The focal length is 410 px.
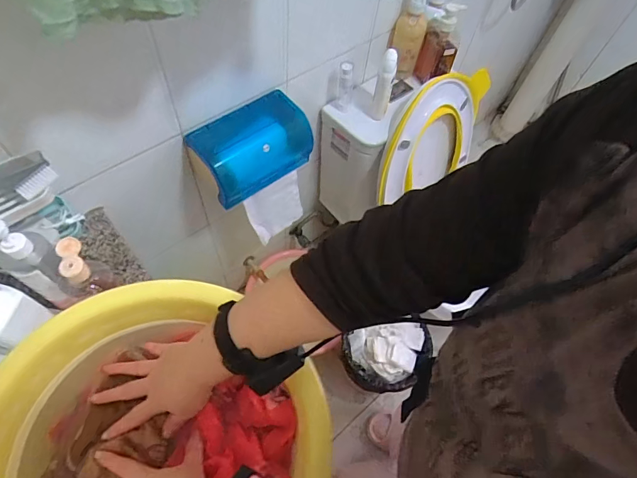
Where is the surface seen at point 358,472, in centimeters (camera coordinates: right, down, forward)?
(11.4, 67.5, 118.9)

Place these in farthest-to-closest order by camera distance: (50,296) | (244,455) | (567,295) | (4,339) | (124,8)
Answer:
(50,296) → (4,339) → (244,455) → (124,8) → (567,295)

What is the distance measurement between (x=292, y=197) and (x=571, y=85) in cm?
146.1

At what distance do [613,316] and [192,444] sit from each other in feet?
1.550

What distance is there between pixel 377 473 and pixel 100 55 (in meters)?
1.158

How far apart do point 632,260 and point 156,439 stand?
510 mm

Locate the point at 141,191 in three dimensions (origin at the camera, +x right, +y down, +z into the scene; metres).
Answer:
(-0.375, -0.101, 0.870)

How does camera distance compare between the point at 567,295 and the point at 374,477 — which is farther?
the point at 374,477

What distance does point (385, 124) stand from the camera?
986mm

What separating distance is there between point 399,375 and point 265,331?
90.2 cm

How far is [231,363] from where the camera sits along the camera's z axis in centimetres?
42.1

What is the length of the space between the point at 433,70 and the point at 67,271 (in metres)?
0.882

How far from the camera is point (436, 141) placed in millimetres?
1089

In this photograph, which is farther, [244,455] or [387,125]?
[387,125]

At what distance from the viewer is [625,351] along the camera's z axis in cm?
18.9

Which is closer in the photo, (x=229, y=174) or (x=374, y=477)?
(x=229, y=174)

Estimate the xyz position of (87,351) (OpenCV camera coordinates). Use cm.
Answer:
(-29.4, 14.2, 52.1)

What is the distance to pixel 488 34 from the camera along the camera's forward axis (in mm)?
1405

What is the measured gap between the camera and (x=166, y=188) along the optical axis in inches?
35.23

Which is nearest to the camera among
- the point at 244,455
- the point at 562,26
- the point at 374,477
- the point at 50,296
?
the point at 244,455

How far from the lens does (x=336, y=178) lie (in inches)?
46.97

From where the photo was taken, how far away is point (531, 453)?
226 mm

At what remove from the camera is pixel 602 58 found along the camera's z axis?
1.659 m
